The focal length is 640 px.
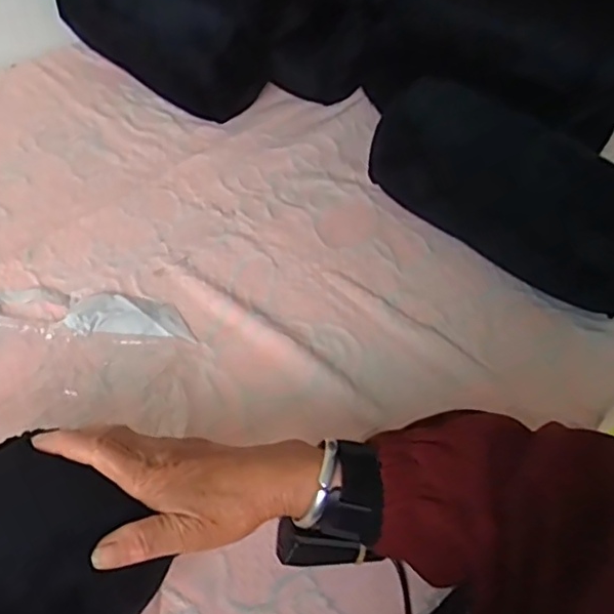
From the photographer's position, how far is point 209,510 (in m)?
0.369

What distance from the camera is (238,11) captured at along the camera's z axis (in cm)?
73.5

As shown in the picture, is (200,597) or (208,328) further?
(208,328)

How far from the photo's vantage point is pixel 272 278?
2.058ft

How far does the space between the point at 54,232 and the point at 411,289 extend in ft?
1.167

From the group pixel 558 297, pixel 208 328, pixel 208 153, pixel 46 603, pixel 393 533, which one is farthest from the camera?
pixel 208 153

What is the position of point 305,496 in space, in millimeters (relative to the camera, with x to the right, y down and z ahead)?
(-1, 114, 382)

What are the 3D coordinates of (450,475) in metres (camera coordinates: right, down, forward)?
(0.080, 0.096, 0.375)

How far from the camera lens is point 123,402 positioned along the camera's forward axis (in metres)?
0.501

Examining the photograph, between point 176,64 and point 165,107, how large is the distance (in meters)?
0.057

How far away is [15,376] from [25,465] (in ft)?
0.505

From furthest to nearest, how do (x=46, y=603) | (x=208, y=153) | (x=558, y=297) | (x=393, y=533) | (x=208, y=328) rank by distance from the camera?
1. (x=208, y=153)
2. (x=558, y=297)
3. (x=208, y=328)
4. (x=393, y=533)
5. (x=46, y=603)

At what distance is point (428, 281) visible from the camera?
64.4cm

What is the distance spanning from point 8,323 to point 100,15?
46.0cm

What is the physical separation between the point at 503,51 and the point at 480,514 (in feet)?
1.838

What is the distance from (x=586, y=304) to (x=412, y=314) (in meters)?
0.160

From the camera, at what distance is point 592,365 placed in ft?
2.019

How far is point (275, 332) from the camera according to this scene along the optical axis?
564 mm

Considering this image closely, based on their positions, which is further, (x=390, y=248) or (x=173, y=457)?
(x=390, y=248)

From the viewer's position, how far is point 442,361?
1.893 feet

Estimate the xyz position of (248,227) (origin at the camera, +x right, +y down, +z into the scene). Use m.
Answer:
(-0.063, -0.082, 0.673)

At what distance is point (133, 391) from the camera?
1.672ft

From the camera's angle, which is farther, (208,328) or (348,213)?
(348,213)
